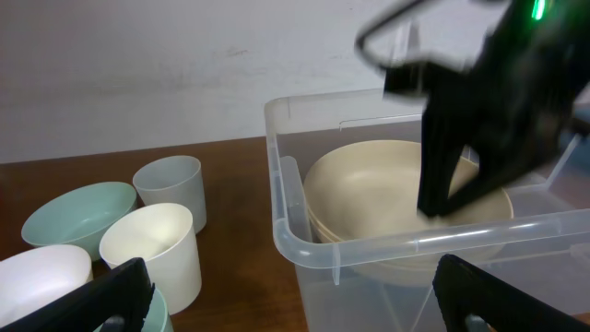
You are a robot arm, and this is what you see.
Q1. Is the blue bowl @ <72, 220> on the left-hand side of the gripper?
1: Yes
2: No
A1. 1

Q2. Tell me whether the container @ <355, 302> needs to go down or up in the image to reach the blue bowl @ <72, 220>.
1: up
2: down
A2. 1

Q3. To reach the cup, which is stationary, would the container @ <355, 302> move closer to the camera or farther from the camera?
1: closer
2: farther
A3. 2

